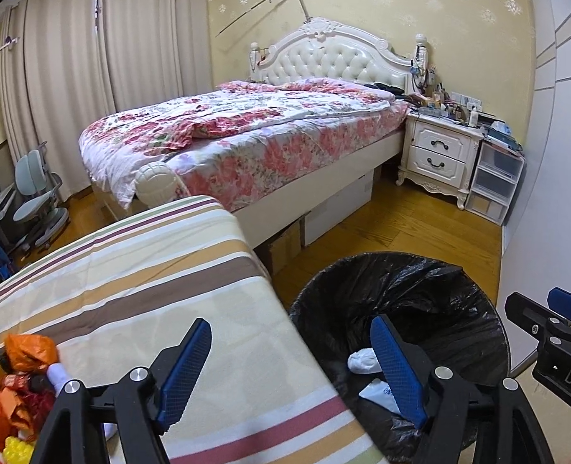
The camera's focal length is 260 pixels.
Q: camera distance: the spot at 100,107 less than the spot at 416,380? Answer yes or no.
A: No
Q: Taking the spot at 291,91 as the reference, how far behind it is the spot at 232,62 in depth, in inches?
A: 40.7
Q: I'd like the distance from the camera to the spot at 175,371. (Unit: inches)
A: 2.8
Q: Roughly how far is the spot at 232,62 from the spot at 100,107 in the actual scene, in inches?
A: 66.5
